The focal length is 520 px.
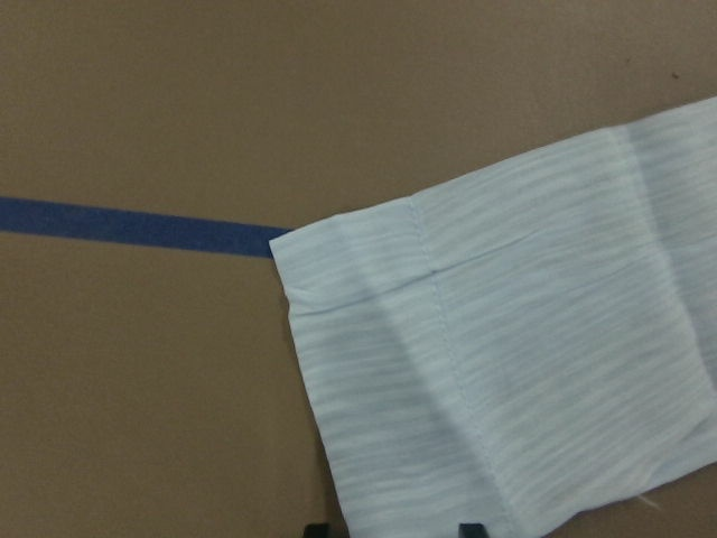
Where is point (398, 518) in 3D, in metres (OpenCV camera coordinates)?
(0.012, 0.075, 0.158)

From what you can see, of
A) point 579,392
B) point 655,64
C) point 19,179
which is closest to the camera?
point 19,179

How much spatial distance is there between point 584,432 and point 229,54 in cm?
16.9

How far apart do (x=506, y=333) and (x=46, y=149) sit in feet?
0.502

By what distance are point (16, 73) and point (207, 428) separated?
0.120 meters

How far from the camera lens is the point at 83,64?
0.158 metres

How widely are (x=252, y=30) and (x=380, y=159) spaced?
58 mm

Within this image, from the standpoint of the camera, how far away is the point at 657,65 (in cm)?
19.6

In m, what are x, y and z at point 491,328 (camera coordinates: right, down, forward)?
(0.043, 0.019, 0.171)

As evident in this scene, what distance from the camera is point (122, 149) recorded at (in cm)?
15.8

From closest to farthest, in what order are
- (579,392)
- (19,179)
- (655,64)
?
(19,179)
(579,392)
(655,64)

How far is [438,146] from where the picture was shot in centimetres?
17.6

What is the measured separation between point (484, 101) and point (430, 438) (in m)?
0.115

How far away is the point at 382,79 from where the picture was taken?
6.89 inches

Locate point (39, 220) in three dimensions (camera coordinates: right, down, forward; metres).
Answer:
(-0.093, -0.015, 0.151)

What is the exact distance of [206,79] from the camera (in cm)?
16.4

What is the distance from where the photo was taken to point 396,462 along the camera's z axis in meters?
0.161

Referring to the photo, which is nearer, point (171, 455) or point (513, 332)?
point (171, 455)

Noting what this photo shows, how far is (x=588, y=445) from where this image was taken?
6.79 inches

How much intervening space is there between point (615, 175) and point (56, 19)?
0.626ft

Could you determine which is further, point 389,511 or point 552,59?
point 552,59

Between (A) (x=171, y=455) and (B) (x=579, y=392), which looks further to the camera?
(B) (x=579, y=392)

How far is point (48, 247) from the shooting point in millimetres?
151
